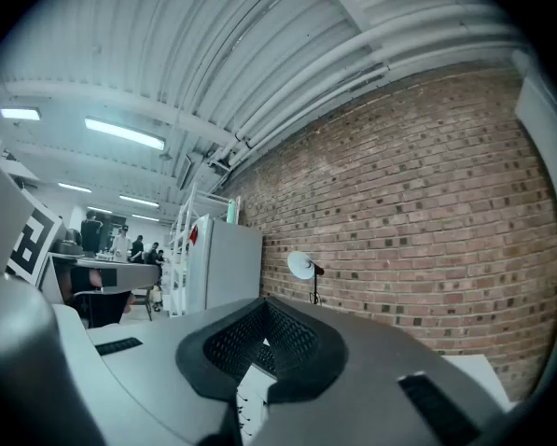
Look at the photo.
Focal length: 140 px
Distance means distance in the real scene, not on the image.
- distance between the point at column 149, row 216 and the point at column 308, row 197: 4.32 metres
- depth at the point at column 224, row 104: 1.27 metres
- 3D distance between the point at column 259, row 249 and the point at column 224, row 104: 1.65 metres
- est. distance the point at column 158, row 126 to the point at column 298, row 263: 2.43 metres
- depth to the point at column 259, row 249: 1.24 metres
- camera-to-point at column 308, row 197 distance: 1.10 metres
